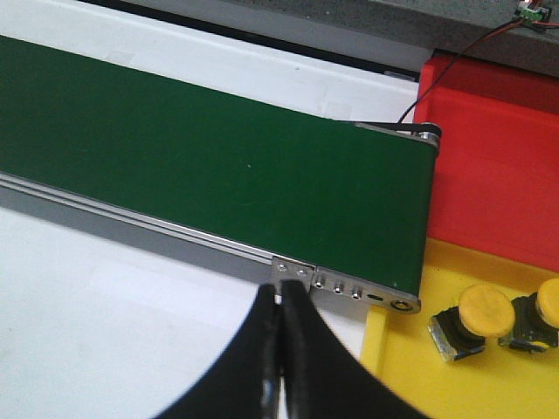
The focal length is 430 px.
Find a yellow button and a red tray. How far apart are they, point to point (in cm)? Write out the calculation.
Yellow button: pixel (486, 310), depth ≈ 30.4 cm
Red tray: pixel (495, 187), depth ≈ 45.3 cm
Gap in the image plane ≈ 12.2 cm
Depth gap = 45.3 - 30.4 = 14.9 cm
Straight-line distance = √(gap in the image plane² + depth gap²) = √(12.2² + 14.9²) = 19.3 cm
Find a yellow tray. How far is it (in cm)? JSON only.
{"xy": [500, 381], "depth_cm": 34.8}
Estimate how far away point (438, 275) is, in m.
0.397
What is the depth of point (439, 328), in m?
0.345
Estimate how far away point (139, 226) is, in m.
0.350
